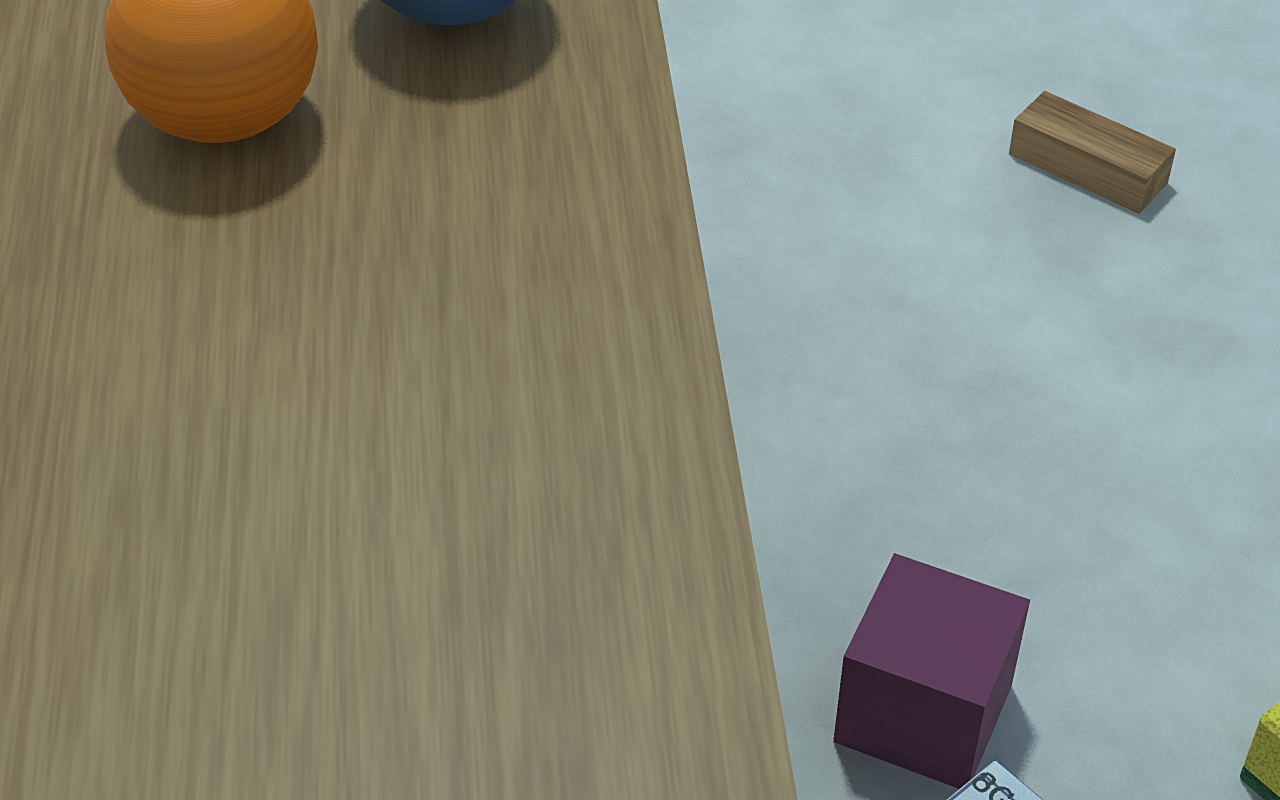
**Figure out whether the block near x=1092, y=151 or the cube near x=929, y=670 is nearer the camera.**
the cube

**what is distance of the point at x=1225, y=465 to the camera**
approx. 83.7cm

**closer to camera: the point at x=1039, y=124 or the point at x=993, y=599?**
the point at x=993, y=599

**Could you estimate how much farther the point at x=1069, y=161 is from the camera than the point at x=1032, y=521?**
approx. 13.0cm

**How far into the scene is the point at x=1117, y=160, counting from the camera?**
approx. 93.4cm

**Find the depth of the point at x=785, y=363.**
approx. 87.4cm

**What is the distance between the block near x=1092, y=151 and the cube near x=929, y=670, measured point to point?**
approx. 31.9cm

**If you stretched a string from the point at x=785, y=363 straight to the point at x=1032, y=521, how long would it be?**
approx. 12.2cm

